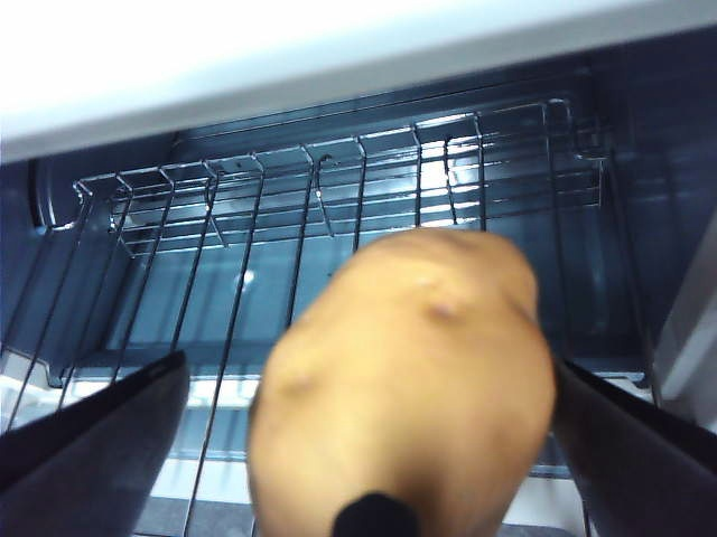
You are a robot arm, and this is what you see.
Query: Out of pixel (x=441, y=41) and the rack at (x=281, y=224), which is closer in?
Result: Pixel (x=441, y=41).
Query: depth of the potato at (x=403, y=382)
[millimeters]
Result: Approximately 83 millimeters.
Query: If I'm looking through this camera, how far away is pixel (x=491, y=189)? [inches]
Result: Approximately 10.5 inches.
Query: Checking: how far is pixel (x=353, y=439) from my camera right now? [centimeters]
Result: Approximately 7.9 centimeters.
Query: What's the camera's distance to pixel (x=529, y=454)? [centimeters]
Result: Approximately 9.0 centimeters.
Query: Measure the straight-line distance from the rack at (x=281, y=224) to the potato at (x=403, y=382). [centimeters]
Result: Approximately 22.0 centimeters.
